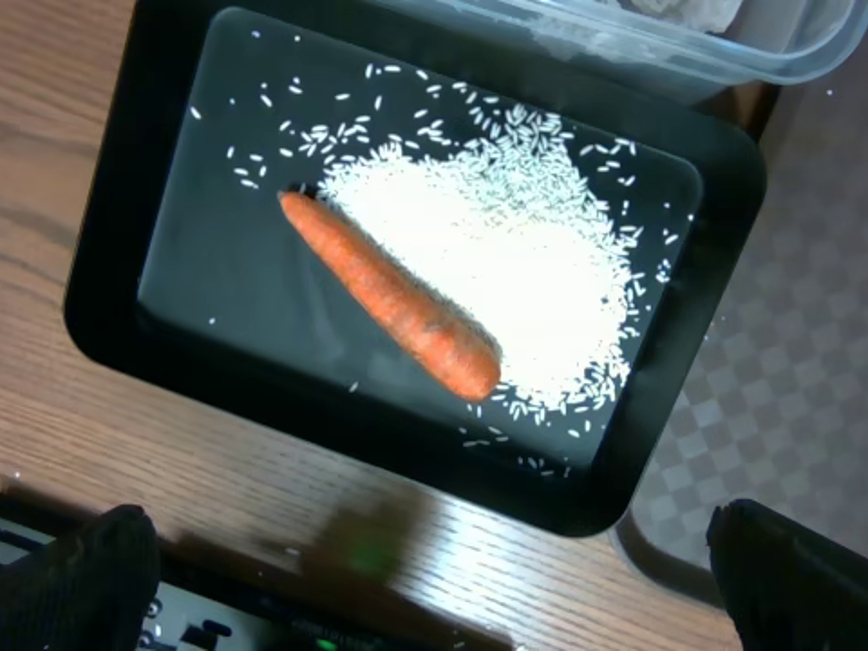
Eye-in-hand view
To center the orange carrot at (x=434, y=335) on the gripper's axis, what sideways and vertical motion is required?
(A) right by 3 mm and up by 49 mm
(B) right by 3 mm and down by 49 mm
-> B
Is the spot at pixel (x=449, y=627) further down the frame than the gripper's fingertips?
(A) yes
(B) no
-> A
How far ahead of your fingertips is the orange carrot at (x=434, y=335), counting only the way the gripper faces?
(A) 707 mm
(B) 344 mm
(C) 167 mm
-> C
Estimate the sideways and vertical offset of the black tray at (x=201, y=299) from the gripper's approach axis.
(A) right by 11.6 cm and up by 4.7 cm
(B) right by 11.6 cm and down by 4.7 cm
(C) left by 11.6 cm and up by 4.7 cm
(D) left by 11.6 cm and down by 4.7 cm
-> D
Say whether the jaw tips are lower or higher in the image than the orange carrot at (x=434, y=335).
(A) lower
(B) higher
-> A
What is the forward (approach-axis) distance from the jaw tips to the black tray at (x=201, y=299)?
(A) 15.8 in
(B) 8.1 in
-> B
